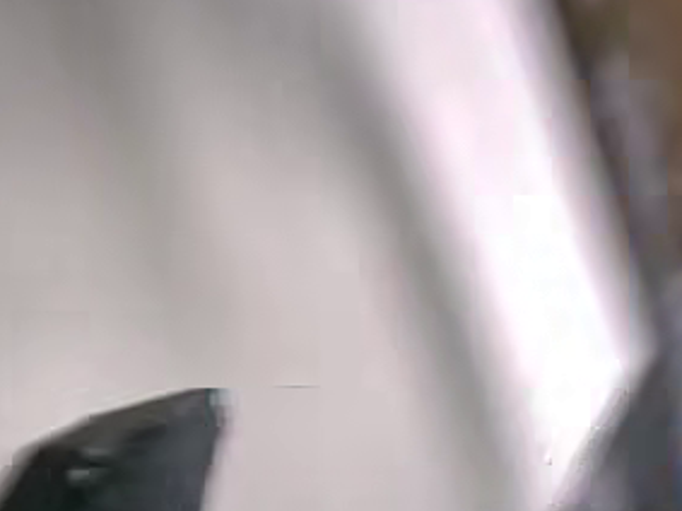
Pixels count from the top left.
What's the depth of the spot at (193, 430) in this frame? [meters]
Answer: 0.095 meters
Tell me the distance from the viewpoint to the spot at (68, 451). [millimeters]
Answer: 77 millimeters
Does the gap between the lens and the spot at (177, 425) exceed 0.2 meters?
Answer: No
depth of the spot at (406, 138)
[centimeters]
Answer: 34.8 centimeters
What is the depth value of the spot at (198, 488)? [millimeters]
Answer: 95 millimeters
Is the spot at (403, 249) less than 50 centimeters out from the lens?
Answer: Yes
